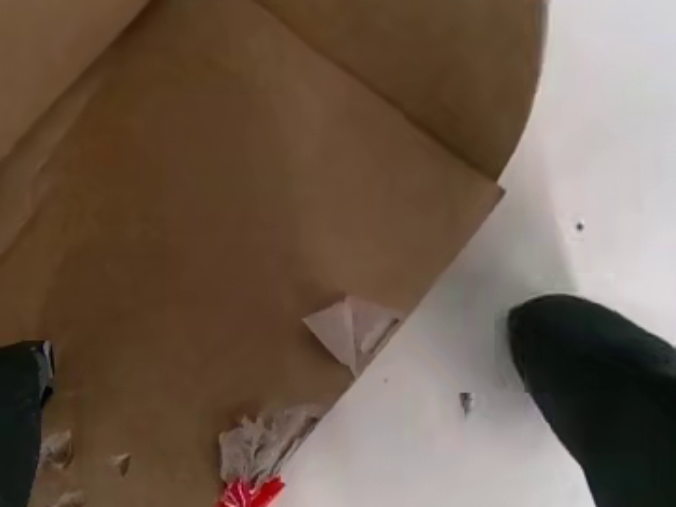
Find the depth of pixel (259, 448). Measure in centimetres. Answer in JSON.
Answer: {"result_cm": 9.9}
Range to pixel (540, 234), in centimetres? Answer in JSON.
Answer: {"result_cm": 11.8}
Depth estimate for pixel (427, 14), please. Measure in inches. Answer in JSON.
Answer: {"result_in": 3.9}
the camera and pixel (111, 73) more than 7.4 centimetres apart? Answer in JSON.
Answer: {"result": true}
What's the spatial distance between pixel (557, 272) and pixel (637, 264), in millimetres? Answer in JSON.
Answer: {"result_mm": 12}
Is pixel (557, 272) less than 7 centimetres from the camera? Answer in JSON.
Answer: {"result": false}
